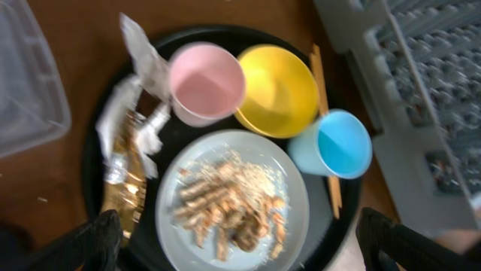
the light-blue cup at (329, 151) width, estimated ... 9.3 cm
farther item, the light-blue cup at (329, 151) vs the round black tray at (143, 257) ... the light-blue cup
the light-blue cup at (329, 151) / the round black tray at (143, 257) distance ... 26.4 cm
